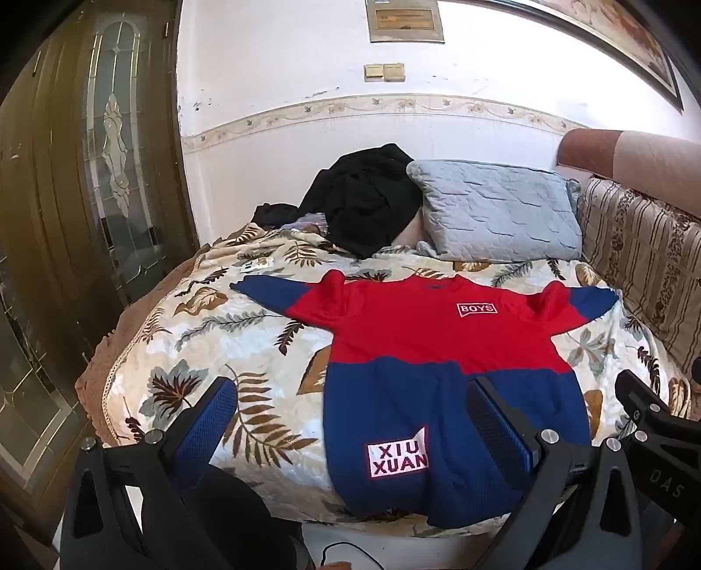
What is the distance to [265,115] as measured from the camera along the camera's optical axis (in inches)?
39.38

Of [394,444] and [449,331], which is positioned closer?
[394,444]

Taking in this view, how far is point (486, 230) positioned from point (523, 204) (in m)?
0.192

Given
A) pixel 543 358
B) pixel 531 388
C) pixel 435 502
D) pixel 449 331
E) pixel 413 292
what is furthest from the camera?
pixel 413 292

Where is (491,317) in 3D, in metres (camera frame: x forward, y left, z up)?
(0.490, -0.286, -0.033)

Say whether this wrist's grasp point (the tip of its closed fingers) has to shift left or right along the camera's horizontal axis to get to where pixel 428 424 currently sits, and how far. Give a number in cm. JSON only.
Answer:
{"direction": "right", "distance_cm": 9.5}

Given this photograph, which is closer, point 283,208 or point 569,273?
point 569,273

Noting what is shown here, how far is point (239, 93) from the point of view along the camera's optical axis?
943mm

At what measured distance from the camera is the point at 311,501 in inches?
12.02

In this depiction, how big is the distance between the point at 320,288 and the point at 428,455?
41.5cm

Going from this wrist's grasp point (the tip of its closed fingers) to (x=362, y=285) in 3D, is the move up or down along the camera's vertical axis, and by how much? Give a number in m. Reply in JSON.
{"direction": "up", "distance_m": 0.070}

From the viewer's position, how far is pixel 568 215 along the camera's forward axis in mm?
660

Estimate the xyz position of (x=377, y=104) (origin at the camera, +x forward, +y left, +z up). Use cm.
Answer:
(91.6, -11.6, 83.5)

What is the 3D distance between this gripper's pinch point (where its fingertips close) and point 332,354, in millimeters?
298

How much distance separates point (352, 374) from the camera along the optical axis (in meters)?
0.377

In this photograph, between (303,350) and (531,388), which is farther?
(303,350)

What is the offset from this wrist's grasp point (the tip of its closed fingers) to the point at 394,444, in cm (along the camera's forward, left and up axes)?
(15.1, -5.3, -13.3)

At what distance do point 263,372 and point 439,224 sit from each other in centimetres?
60.4

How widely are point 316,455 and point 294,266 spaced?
548 mm

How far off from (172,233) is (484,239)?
1360 mm

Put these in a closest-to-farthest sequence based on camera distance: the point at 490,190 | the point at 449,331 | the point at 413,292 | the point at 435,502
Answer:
the point at 435,502 → the point at 449,331 → the point at 413,292 → the point at 490,190

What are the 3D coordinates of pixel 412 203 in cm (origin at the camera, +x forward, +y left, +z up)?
(83.2, -20.8, 32.4)

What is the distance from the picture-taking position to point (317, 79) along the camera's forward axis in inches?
34.84

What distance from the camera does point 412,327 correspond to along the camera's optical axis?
472 mm

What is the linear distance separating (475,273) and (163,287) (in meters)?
0.909

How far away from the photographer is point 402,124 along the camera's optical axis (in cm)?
94.5

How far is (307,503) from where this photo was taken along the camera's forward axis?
0.311 metres
